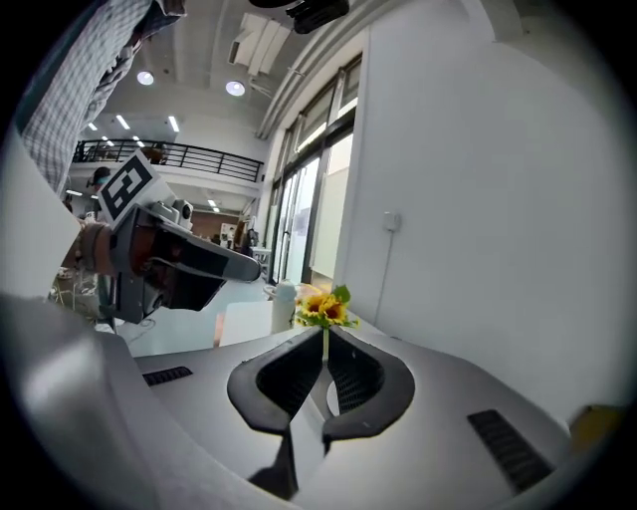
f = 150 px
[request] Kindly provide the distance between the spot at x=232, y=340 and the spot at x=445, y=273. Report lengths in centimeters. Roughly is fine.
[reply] 78
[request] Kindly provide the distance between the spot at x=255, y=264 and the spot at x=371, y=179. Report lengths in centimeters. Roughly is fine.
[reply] 89
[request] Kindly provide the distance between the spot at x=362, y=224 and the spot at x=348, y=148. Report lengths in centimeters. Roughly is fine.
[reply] 128
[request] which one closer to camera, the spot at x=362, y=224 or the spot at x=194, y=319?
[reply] spot at x=362, y=224
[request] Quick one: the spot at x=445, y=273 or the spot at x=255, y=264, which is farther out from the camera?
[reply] spot at x=445, y=273
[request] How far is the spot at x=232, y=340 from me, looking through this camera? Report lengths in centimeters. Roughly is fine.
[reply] 39
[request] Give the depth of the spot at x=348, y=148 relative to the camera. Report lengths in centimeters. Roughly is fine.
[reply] 155
